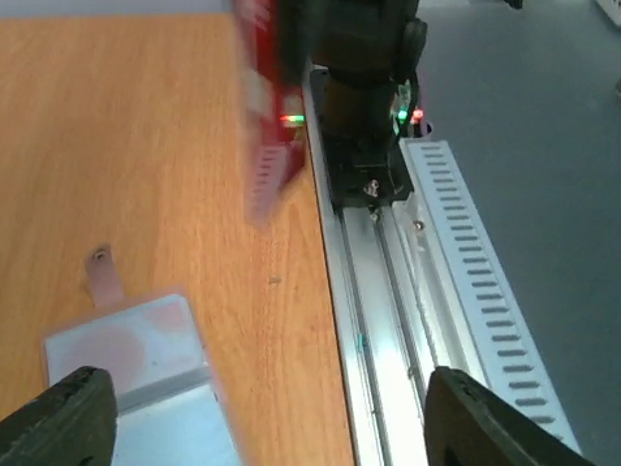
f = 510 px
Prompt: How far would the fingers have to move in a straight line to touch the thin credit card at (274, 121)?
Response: 6.6 cm.

